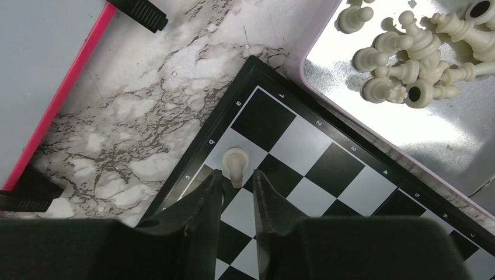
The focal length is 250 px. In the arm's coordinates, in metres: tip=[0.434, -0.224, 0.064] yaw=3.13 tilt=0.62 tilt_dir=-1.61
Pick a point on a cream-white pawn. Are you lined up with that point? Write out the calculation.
Cream-white pawn: at (404, 72)
Going straight down, the gripper lands at: (237, 164)
Offset right in the picture ≈ 0.108 m
Offset up in the picture ≈ 0.059 m
Picture right, in the arm's axes = (cos(yaw), sin(yaw)) = (cos(3.13), sin(3.13)) = (-1.000, 0.012)
Picture up, in the arm's axes = (-sin(yaw), cos(yaw)) = (-0.012, -1.000)
Move = offset right × picture right + offset up × picture up = 0.108 × (-1.000, 0.012) + 0.059 × (-0.012, -1.000) = (-0.109, -0.058) m
New position = tip + move = (0.434, -0.224) + (-0.109, -0.058) = (0.325, -0.282) m
Length of the move = √((-0.109)² + (-0.058)²) = 0.123 m
Lined up (within 0.02 m)? 0.123 ≥ 0.02, so no
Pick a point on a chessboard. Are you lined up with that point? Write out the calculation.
Chessboard: at (337, 178)
Going straight down, the gripper lands at: (237, 164)
Offset right in the picture ≈ 0.071 m
Offset up in the picture ≈ -0.014 m
Picture right, in the arm's axes = (cos(yaw), sin(yaw)) = (cos(3.13), sin(3.13)) = (-1.000, 0.012)
Picture up, in the arm's axes = (-sin(yaw), cos(yaw)) = (-0.012, -1.000)
Move = offset right × picture right + offset up × picture up = 0.071 × (-1.000, 0.012) + (-0.014) × (-0.012, -1.000) = (-0.071, 0.015) m
New position = tip + move = (0.434, -0.224) + (-0.071, 0.015) = (0.363, -0.209) m
Length of the move = √((-0.071)² + 0.015²) = 0.073 m
Lined up (within 0.02 m)? 0.073 ≥ 0.02, so no
